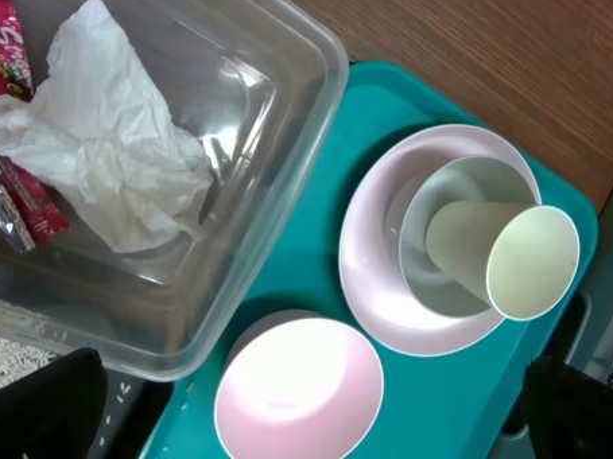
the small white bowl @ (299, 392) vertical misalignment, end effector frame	down 19.9 centimeters
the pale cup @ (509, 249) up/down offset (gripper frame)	down 6.7 centimeters
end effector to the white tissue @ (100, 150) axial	16.3 centimeters
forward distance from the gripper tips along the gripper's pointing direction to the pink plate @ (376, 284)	21.7 centimeters
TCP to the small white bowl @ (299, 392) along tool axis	17.5 centimeters
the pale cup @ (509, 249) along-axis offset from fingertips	16.8 centimeters
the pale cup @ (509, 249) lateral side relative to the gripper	right
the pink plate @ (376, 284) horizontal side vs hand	right
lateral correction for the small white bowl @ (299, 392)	left
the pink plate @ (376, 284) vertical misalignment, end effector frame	down 12.7 centimeters
